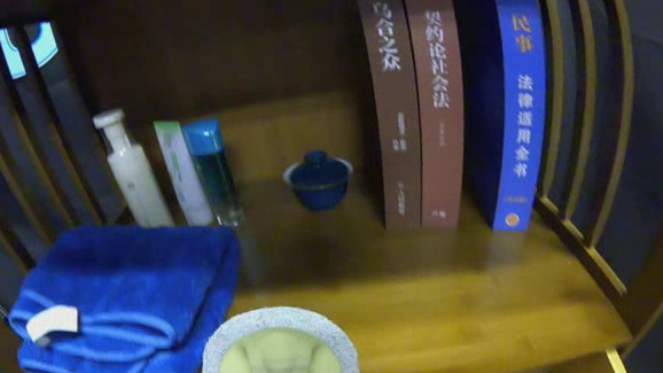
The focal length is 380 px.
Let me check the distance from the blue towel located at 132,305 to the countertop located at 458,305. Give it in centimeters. Approximately 24.9 cm
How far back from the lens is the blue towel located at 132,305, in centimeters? Approximately 22.6 cm
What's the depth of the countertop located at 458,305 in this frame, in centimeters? Approximately 27.2 cm
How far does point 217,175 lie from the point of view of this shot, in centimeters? Approximately 38.6 cm
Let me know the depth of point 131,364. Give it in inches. Approximately 8.1 in
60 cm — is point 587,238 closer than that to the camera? Yes
